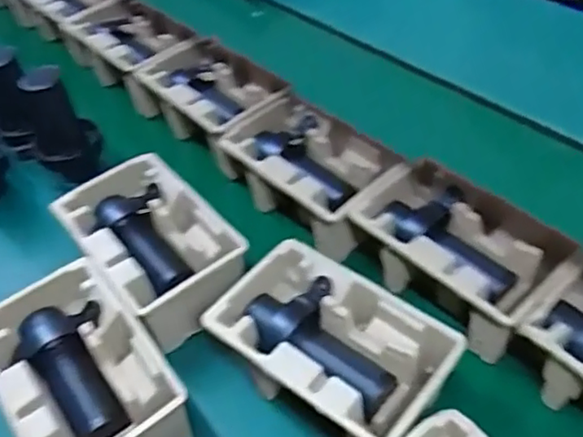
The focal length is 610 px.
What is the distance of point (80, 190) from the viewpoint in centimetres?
76.8

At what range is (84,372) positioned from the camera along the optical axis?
0.632 metres

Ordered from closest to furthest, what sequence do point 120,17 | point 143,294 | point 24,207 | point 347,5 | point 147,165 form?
point 143,294, point 147,165, point 24,207, point 120,17, point 347,5

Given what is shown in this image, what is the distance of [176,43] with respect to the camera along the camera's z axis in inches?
39.13

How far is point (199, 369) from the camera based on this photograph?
70.0 cm

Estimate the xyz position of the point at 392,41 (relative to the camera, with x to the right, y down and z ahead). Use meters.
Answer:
(0.225, -0.394, 1.368)

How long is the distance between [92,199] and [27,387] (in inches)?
10.48

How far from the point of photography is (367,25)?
1365 mm

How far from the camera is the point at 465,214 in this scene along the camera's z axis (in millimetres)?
706

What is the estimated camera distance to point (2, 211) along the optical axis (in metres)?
0.921

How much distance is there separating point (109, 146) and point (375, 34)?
0.672 metres

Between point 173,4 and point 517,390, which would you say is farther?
point 173,4

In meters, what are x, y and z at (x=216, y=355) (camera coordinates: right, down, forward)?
(-0.086, 0.157, 0.700)

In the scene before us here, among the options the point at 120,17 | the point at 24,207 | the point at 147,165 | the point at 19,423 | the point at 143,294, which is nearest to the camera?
the point at 19,423

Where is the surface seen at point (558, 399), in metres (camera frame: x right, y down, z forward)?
(0.276, 0.186, 0.630)

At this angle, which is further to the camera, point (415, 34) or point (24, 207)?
point (415, 34)

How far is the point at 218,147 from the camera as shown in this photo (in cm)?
83.1

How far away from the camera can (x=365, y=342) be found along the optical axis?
62.8 cm

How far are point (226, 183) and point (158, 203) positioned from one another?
271 millimetres

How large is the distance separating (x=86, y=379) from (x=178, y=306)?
12.2 cm

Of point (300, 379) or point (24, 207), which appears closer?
point (300, 379)

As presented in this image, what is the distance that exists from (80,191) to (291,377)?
14.92 inches

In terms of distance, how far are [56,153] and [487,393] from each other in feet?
2.208
